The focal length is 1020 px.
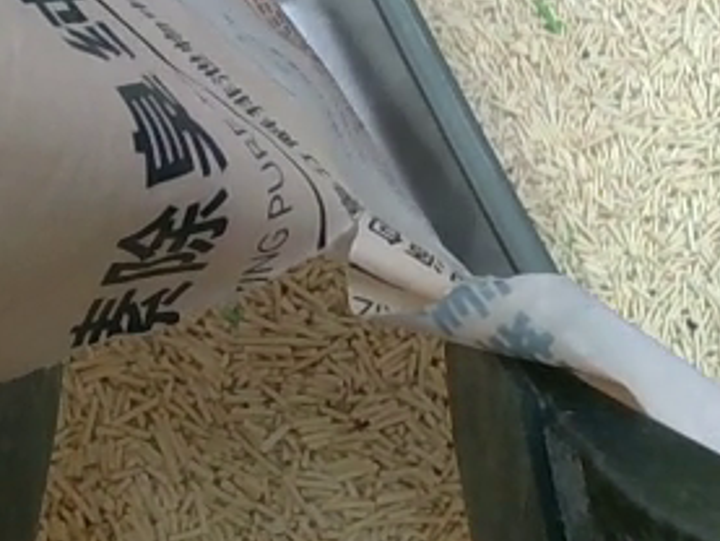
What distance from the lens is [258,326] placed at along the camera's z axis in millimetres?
296

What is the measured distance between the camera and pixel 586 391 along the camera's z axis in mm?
110

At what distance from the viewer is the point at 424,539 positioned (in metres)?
0.293

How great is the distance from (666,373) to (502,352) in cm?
1.8

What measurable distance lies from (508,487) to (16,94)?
0.065 meters

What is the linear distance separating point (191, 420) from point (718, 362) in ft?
0.489

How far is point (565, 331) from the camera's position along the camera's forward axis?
114 millimetres

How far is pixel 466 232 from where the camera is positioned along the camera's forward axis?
0.995 ft

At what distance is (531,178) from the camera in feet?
0.973

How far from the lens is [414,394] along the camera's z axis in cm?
29.7

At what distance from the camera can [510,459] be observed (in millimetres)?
110

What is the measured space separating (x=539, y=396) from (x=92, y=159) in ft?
0.170

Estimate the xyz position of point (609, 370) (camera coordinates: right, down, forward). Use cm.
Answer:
(2.6, 1.1, 11.2)

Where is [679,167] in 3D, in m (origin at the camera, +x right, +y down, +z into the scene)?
(0.092, -0.030, 0.298)

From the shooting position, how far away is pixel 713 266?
0.296 metres

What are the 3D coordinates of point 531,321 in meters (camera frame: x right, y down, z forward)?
(0.019, 0.005, 0.115)

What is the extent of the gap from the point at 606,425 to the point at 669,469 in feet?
0.037

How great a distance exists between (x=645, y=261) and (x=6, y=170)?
0.244 metres
